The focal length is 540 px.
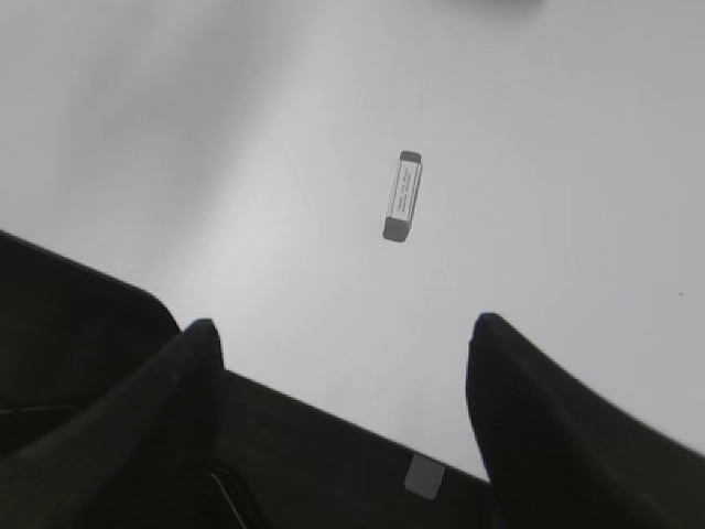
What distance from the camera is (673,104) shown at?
1.371 ft

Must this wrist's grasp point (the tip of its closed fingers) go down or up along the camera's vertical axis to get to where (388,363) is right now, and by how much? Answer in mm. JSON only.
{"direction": "down", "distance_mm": 47}

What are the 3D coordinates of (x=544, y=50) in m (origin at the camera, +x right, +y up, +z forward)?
(0.150, 0.153, 0.429)

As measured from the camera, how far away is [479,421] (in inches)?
4.45

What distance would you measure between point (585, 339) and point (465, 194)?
122 millimetres

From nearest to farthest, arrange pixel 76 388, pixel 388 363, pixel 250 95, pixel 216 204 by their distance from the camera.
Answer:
pixel 388 363 < pixel 216 204 < pixel 250 95 < pixel 76 388

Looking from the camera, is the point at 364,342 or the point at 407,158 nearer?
the point at 364,342

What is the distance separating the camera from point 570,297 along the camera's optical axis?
13.99 inches

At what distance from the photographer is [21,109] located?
380 mm

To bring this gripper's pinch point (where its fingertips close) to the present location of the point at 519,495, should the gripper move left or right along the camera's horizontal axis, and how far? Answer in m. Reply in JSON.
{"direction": "right", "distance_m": 0.030}

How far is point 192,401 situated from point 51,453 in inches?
1.18

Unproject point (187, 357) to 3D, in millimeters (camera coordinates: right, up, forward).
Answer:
(-30, -20, 98)

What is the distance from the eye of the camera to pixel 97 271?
0.342 meters

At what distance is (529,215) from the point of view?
0.375 m

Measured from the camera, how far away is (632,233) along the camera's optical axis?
37.5 cm

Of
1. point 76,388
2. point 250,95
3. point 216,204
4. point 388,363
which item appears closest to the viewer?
point 388,363

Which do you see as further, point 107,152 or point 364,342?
point 107,152

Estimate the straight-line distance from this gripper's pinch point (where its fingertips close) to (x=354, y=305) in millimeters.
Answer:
223

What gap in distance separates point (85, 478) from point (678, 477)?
2.76 inches

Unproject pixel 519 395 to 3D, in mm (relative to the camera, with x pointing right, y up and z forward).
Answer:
(28, -26, 92)

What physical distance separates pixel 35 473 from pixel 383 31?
415mm

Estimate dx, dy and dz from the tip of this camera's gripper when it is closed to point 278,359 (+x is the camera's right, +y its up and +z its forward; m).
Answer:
(-0.045, -0.045, 0.207)

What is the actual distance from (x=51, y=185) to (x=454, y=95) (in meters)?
0.290

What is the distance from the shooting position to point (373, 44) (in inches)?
16.58

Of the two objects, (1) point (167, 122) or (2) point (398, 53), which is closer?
(1) point (167, 122)

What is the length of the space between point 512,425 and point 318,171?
0.299m

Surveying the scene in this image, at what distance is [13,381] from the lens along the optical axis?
3.344 feet
